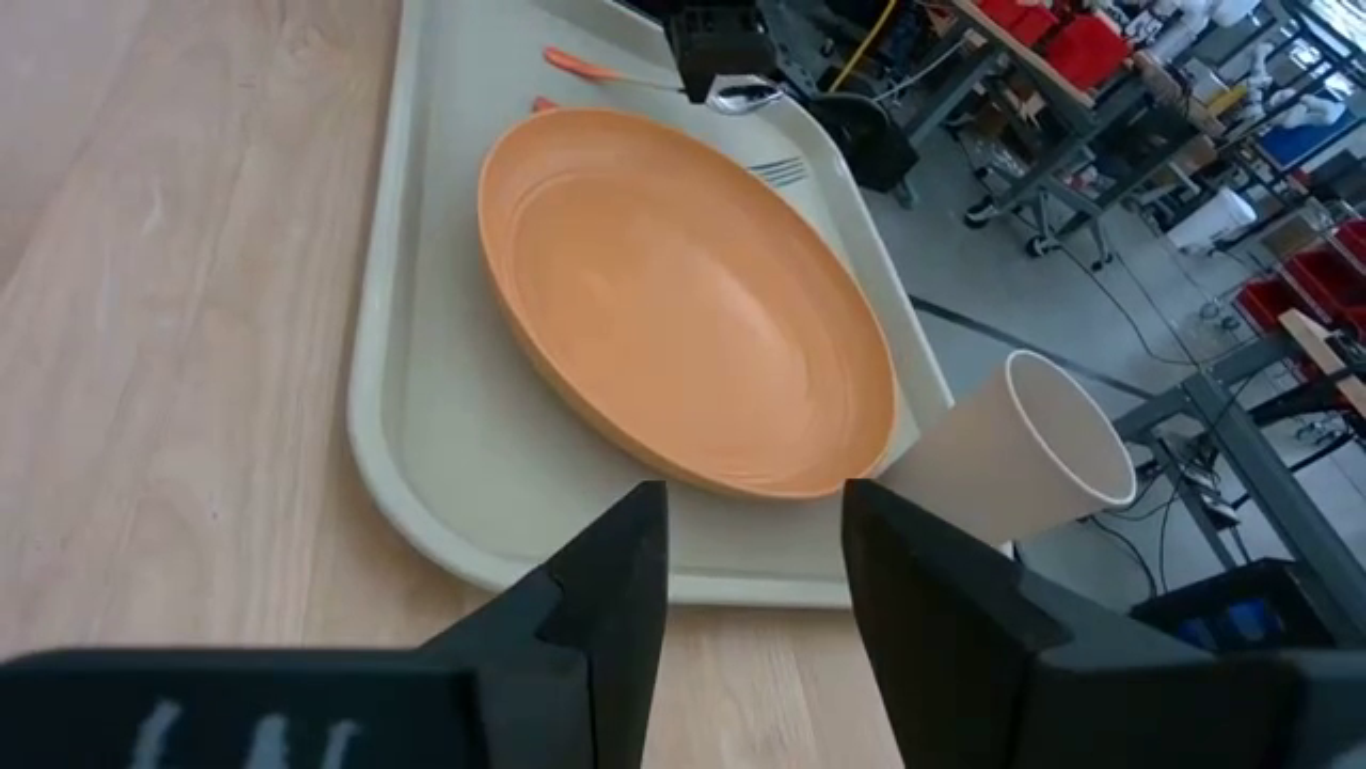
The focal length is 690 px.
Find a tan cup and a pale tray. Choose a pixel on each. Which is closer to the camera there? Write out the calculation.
Tan cup: pixel (1017, 466), depth: about 28.2 cm
Pale tray: pixel (491, 473), depth: about 24.9 cm
Compare the depths: 24.9 < 28.2
Closer: pale tray
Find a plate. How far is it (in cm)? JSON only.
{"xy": [690, 312], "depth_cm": 36.2}
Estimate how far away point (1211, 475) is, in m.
2.34
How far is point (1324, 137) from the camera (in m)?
3.65
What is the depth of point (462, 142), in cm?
34.1
